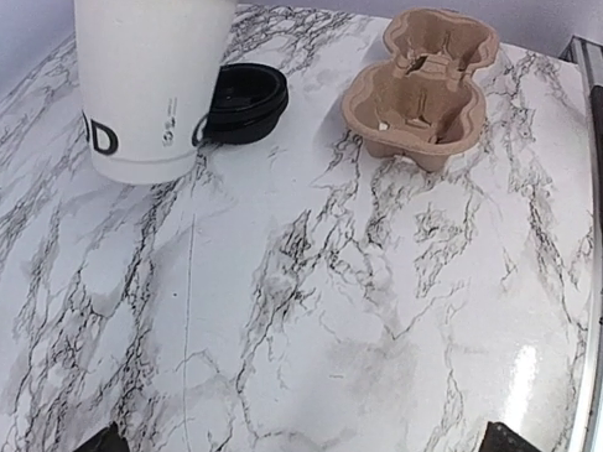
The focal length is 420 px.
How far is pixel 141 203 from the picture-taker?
32.3cm

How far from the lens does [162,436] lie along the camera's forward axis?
8.63 inches

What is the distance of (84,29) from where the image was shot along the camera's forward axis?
15.6cm

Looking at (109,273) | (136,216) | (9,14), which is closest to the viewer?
(109,273)

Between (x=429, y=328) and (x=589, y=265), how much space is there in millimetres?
135

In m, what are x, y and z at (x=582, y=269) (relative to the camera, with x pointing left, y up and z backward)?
(-0.200, -0.029, -0.250)

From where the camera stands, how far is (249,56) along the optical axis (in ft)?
1.404

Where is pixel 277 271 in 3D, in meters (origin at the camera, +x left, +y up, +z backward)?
(0.016, -0.030, -0.276)

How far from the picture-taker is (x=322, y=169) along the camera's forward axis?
12.72 inches

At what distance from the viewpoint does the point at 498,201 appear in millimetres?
289

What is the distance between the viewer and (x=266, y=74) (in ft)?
1.161

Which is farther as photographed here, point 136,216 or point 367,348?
point 136,216

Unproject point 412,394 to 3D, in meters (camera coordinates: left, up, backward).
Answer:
(-0.064, -0.096, -0.221)

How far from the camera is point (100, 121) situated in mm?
185

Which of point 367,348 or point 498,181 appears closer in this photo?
point 367,348

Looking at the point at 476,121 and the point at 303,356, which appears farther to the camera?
the point at 476,121

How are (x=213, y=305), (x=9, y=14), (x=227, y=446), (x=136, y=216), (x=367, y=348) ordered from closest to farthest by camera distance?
(x=227, y=446) < (x=367, y=348) < (x=213, y=305) < (x=136, y=216) < (x=9, y=14)

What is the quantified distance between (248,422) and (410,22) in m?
0.376

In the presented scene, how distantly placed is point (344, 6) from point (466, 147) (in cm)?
37.7

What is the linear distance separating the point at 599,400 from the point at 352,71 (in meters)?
0.353

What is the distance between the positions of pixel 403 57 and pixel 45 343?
1.221 ft

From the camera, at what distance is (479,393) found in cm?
21.5

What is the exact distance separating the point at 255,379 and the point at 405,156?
0.201 metres
